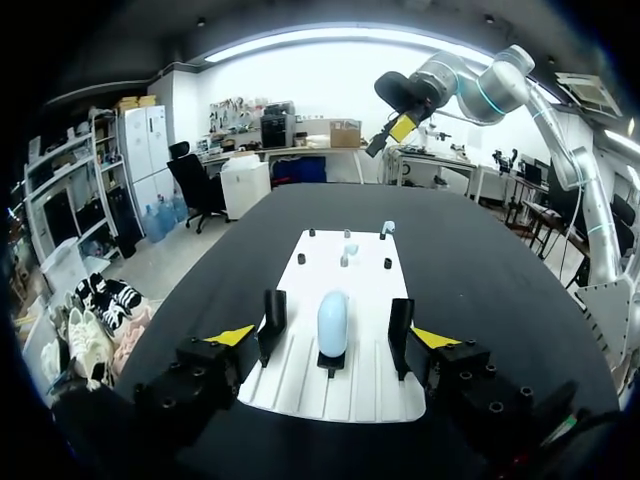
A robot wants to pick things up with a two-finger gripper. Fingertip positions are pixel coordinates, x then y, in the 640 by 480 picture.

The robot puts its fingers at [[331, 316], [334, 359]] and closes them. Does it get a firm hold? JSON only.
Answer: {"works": false, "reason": "too_narrow"}

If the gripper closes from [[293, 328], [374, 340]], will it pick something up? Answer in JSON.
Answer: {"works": true}

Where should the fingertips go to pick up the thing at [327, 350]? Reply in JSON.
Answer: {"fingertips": [[306, 333], [359, 337]]}

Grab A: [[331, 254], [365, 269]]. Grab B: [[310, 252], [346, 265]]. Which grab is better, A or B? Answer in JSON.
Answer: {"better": "A", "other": "finger_hits_object"}

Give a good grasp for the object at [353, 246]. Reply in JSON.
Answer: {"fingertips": [[330, 254], [368, 268]]}

